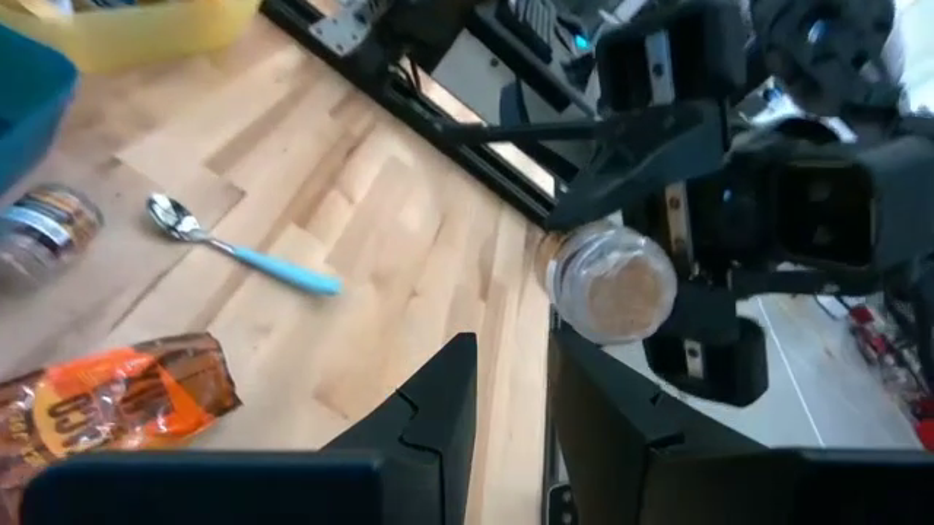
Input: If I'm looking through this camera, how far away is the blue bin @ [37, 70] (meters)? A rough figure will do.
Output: 0.30
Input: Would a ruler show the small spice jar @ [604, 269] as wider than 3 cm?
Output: Yes
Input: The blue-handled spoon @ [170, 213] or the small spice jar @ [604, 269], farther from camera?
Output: blue-handled spoon
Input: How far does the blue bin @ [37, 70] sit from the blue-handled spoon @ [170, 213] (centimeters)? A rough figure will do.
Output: 11
